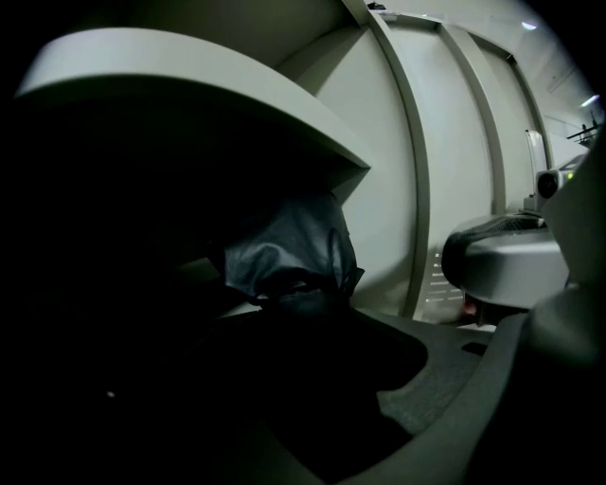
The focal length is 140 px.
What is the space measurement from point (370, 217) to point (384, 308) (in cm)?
11.4

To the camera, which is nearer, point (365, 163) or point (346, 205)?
point (365, 163)

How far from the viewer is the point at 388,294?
0.496 ft

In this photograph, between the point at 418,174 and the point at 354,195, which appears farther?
the point at 354,195

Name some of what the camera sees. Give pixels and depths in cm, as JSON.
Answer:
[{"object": "folded umbrella", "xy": [283, 255], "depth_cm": 7.9}]

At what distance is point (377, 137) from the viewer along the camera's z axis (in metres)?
0.124

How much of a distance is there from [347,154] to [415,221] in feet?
0.303

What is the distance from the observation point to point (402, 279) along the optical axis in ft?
0.452

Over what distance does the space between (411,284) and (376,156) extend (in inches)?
5.61

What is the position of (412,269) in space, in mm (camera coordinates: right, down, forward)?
(115, 30, 129)

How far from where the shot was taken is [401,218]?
0.129m

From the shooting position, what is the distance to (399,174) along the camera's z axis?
121 millimetres

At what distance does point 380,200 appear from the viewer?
141 millimetres

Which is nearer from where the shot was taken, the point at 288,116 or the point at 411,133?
the point at 288,116

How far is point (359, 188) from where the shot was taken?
0.152 metres

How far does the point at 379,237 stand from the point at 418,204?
54mm

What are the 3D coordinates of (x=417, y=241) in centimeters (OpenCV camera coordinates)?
(11.3, -0.1, 12.1)

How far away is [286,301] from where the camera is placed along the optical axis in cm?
7.5
